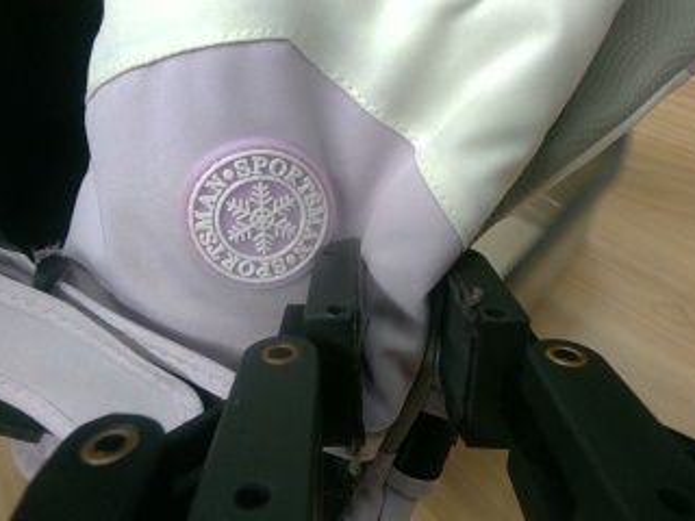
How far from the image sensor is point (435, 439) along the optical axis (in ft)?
0.341

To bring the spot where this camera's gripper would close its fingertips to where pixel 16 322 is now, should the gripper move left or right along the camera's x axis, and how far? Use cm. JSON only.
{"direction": "left", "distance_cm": 8.5}

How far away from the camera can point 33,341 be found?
108 millimetres

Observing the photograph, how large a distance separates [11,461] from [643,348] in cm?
39.3

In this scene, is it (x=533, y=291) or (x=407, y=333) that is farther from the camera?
(x=533, y=291)

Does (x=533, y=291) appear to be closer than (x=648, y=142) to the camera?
Yes

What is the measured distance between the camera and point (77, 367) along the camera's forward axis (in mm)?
102

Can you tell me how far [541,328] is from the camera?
0.262 m

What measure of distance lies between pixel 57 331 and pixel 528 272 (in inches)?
6.70

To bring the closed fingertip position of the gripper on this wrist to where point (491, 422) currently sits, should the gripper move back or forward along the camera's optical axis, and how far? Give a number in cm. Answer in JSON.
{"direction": "back", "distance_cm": 3.6}

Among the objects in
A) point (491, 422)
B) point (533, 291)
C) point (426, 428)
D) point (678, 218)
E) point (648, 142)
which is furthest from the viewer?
point (648, 142)

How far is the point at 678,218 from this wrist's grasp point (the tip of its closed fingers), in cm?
24.5

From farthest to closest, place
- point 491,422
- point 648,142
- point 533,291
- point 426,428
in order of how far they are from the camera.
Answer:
point 648,142 → point 533,291 → point 426,428 → point 491,422

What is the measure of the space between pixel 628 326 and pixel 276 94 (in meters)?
0.245

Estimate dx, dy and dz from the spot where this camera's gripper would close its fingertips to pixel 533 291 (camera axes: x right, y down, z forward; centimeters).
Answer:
(8.4, 0.9, 12.5)

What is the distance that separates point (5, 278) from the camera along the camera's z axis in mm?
108

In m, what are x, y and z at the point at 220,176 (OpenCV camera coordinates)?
(-0.021, -0.014, 0.078)

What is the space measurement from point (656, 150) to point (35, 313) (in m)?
0.340

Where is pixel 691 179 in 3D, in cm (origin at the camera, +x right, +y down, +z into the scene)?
(20.8, -4.9, 28.2)

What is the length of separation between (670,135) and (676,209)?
59mm

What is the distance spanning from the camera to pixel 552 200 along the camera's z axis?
0.298 m

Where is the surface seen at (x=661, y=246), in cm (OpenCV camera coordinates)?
(17.9, -0.8, 26.6)

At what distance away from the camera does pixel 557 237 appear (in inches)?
7.76

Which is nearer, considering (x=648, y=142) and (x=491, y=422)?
(x=491, y=422)

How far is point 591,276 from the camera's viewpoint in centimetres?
26.9

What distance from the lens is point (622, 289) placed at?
0.260m

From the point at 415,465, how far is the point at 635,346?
194 mm
